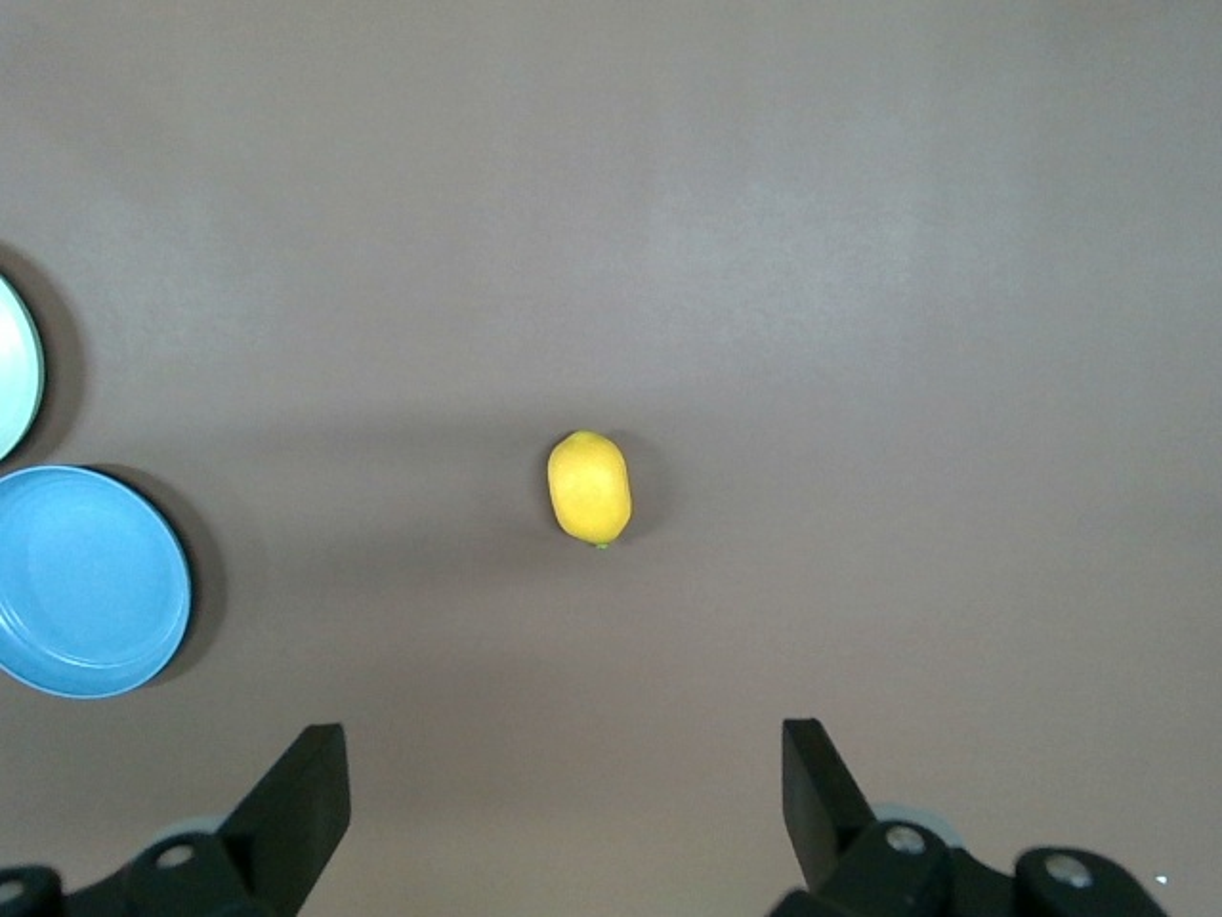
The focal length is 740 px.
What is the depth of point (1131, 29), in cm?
51.1
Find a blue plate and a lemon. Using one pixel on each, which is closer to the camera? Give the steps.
Blue plate: at (96, 577), depth ≈ 60.5 cm
Lemon: at (587, 469), depth ≈ 52.4 cm
Comparison: 52.4 < 60.5
Closer to the camera: lemon
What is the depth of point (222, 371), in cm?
58.3
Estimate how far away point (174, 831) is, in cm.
65.4
